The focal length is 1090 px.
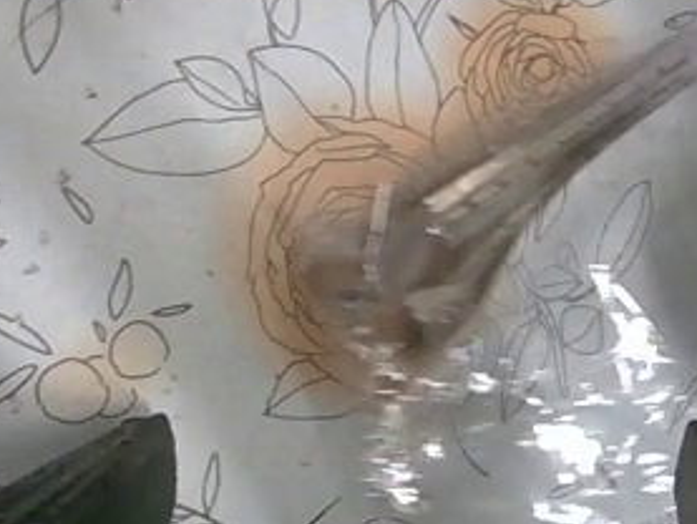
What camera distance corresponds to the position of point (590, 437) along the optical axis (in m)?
0.18

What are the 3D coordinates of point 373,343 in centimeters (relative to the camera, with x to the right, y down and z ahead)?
(0.4, 1.3, 16.9)

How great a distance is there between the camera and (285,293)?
0.16m

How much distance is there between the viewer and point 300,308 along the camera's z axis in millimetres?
164

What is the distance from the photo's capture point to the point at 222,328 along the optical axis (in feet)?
0.52

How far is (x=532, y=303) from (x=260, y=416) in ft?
0.17

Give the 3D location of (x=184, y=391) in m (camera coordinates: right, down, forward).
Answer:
(-0.023, 0.019, 0.157)

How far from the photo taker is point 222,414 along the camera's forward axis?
15.9cm

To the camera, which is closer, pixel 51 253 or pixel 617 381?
pixel 51 253

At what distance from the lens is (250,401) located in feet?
0.53

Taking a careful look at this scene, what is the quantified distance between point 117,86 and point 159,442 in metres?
0.05

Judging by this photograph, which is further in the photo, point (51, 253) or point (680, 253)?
point (680, 253)

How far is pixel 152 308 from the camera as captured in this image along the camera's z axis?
0.511 ft

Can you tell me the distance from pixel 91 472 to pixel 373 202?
6.5cm

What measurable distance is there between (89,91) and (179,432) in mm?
49

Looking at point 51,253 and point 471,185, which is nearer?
point 51,253

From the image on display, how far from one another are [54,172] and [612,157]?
0.306 ft

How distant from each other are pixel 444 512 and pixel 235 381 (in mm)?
41

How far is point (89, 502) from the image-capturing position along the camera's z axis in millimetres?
122

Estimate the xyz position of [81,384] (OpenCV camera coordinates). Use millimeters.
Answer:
(-37, 17, 152)

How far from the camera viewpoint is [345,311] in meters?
0.17
